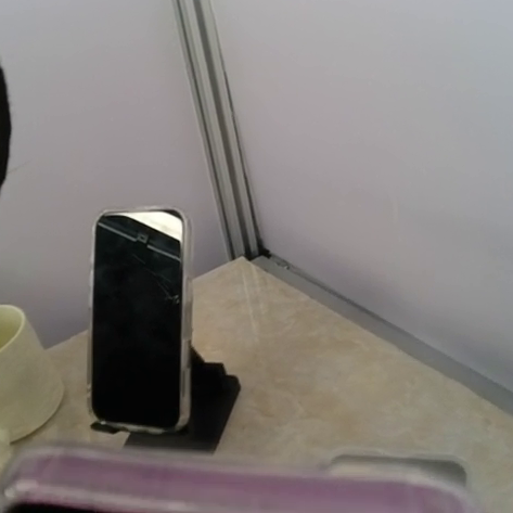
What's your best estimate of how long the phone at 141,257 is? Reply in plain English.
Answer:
The estimated length of the phone at 141,257 is 0.148 m.
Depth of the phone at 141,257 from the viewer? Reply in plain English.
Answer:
The distance between the lens and the phone at 141,257 is 0.367 m.
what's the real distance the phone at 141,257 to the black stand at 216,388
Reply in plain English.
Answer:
Going straight from the phone at 141,257 to the black stand at 216,388 covers 0.138 m.
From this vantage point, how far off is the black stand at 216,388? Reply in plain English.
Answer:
From where the picture was taken, the black stand at 216,388 is about 0.439 m away.
